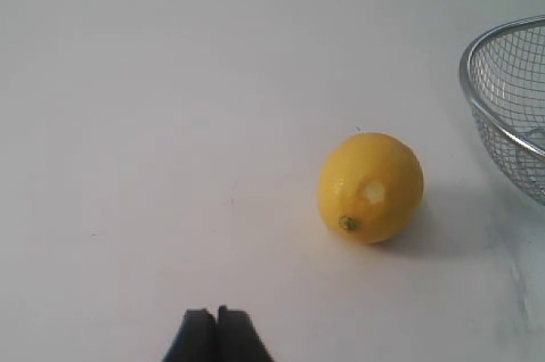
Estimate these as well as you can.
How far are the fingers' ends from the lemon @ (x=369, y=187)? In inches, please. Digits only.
7.4
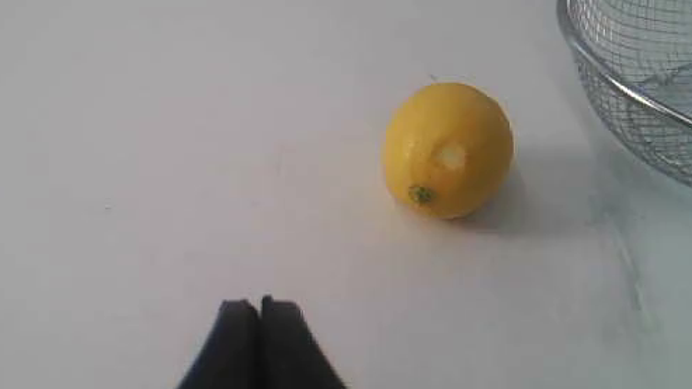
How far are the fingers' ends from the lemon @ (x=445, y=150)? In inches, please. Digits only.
7.4
